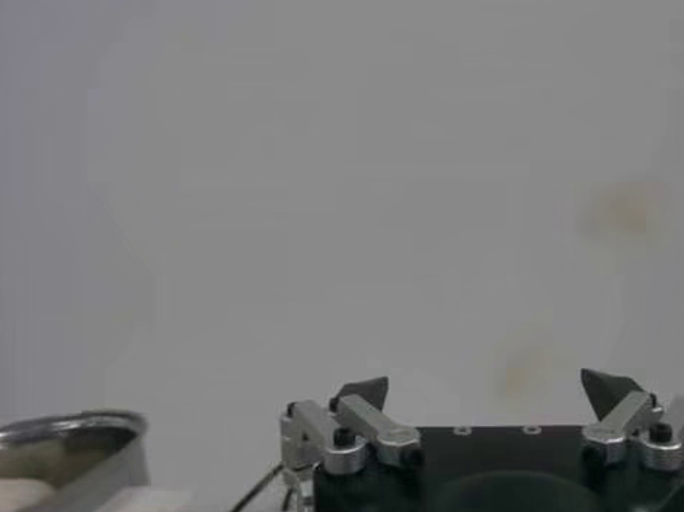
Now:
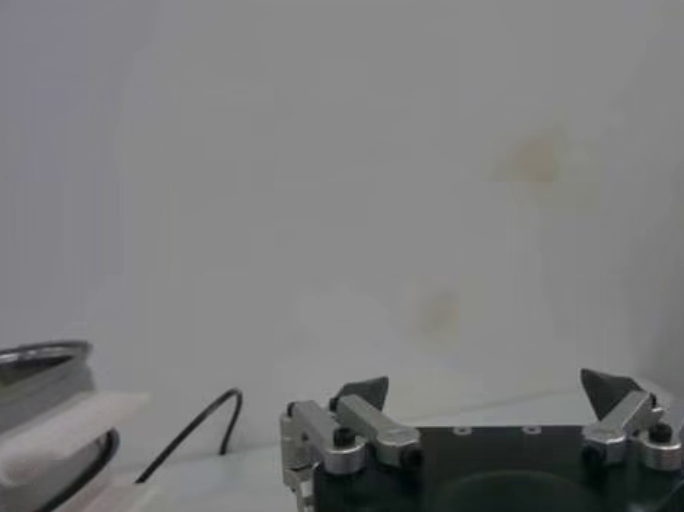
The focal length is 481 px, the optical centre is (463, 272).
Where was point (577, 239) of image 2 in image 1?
[670, 299]
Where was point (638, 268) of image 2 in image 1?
out of view
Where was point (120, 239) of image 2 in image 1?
[195, 288]
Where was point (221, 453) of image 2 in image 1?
[284, 509]
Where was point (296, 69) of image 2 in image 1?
[369, 118]
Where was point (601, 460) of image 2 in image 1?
on the gripper
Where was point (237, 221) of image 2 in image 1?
[306, 273]
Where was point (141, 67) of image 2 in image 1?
[222, 121]
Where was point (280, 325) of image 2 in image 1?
[344, 381]
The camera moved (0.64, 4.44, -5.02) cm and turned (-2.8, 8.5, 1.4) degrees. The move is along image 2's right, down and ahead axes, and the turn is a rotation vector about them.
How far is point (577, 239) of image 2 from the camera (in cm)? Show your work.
In image 1: (670, 299)
Lens distortion: small
Without the rotation = (670, 299) rotated by (2.8, -8.5, -1.4) degrees = (590, 271)
Disparity in y = 271 - 239 = 32 px
Pixels from centre = 271 - 272 = -1 px
Depth = (focal length × move down - pixels from centre × move ahead) / disparity = (481 × 4.44 - (-1) × (-5.02)) / 32 = (2135.64 - 5.02) / 32 = 2130.62 / 32 = 66.6 cm
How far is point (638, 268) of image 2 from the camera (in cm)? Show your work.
In image 1: out of view, so can't triangulate
Estimated depth ≈ 67.2 cm
